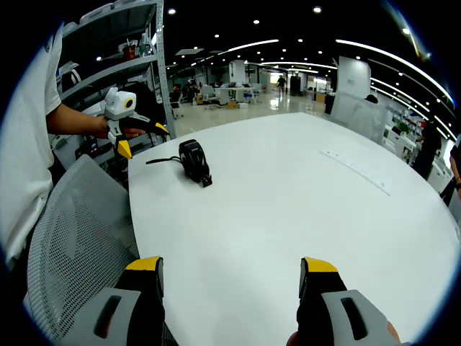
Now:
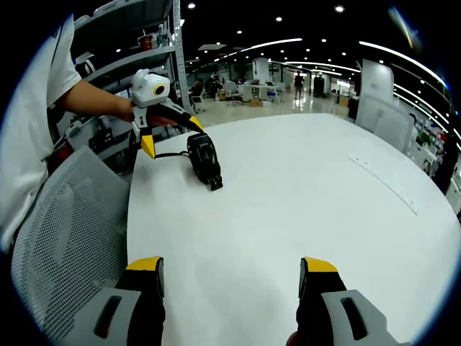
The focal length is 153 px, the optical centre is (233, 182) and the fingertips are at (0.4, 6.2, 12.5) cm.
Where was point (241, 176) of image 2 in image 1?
[228, 174]
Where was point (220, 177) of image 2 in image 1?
[209, 176]
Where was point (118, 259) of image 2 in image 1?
[124, 259]
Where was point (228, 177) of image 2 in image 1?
[217, 177]
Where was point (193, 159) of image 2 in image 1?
[185, 163]
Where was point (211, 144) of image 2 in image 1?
[200, 148]
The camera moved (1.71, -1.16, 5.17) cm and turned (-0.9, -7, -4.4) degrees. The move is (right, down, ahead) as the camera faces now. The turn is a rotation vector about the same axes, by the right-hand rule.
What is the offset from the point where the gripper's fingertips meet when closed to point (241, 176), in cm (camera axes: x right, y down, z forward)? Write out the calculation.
Same point in image 1: (228, 174)
Lens distortion: small
Corrected for the turn = (228, 174) rotated by (0.9, 7, 4.4) degrees = (247, 172)
Parallax in x = 247 - 241 = 6 px, too small to triangulate
Estimated depth: about 31.0 cm
Right of the camera = (x - centre x) * depth / focal length = (241 - 233) * 31.0 / 153 = 1.6 cm
Down from the camera = (y - centre y) * depth / focal length = (176 - 182) * 31.0 / 153 = -1.2 cm
From the fingertips = (right, down, depth) - fingertips = (1.6, -1.2, 31.0) - (0.4, 6.2, 12.5) = (1.2, -7.4, 18.5) cm
Would the fingertips close on that exact spot? no
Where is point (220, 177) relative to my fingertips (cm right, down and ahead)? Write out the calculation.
Same point in image 1: (209, 176)
Lens distortion: small
Corrected for the turn = (209, 176) rotated by (0.9, 7, 4.4) degrees = (228, 173)
Parallax in x = 228 - 220 = 8 px, too small to triangulate
Estimated depth: about 29.3 cm
Right of the camera: about -2.6 cm
Down from the camera: about -0.8 cm
From the fingertips = (right, down, depth) - fingertips = (-2.6, -0.8, 29.3) - (0.4, 6.2, 12.5) = (-3.0, -7.0, 16.8) cm
Would the fingertips close on that exact spot? no
